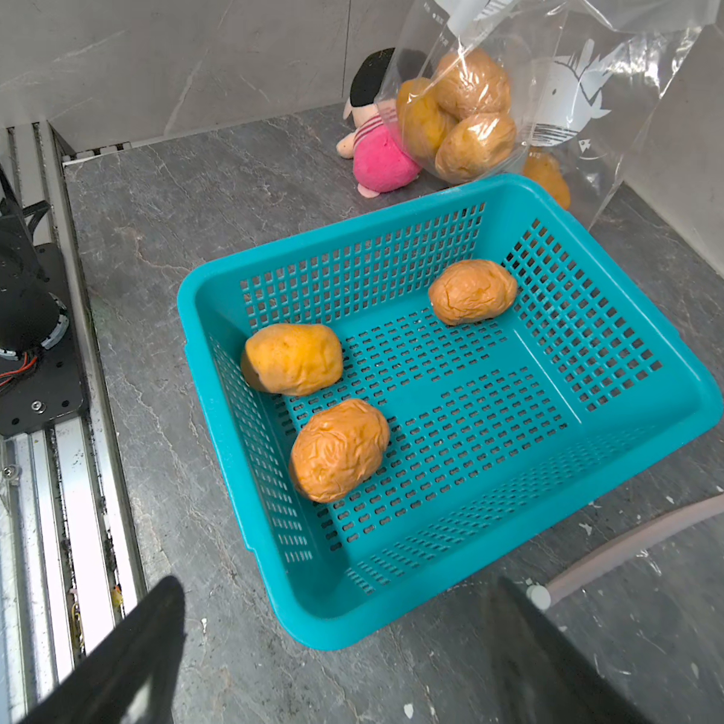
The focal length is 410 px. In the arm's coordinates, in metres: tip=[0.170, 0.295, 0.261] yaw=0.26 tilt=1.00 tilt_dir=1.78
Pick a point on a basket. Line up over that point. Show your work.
Basket: pixel (405, 602)
Going straight down, the gripper lands at: (319, 608)
Gap right in the image ≈ 0.048 m
Gap up in the image ≈ 0.004 m
Image right, in the arm's axes = (cos(yaw), sin(yaw)) = (cos(0.26), sin(0.26)) = (0.966, 0.257)
Image up, in the arm's axes = (-sin(yaw), cos(yaw)) = (-0.257, 0.966)
Move = gap right × image right + gap up × image up = 0.048 × (0.966, 0.257) + 0.004 × (-0.257, 0.966) = (0.045, 0.016) m
Target = tip + move = (0.170, 0.295) + (0.045, 0.016) = (0.215, 0.311) m
Length of the move = √(0.045² + 0.016²) = 0.048 m
Lined up before the move (within 0.02 m)? 0.048 ≥ 0.02, so no
